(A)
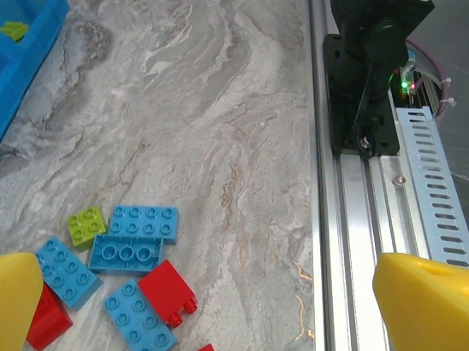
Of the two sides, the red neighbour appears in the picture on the left.
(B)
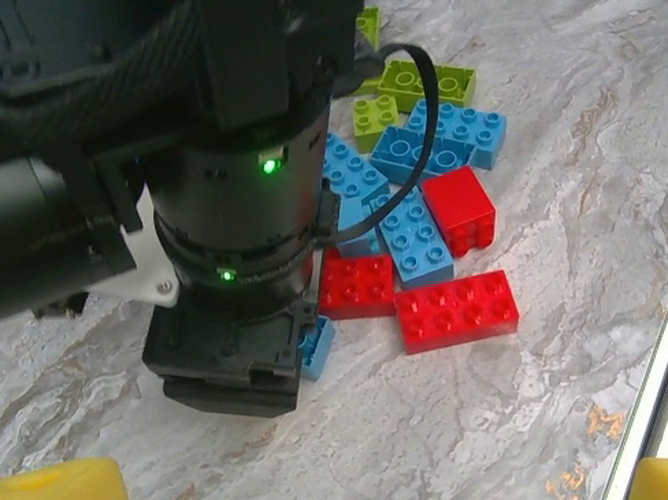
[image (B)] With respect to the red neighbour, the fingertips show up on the left side of the frame.
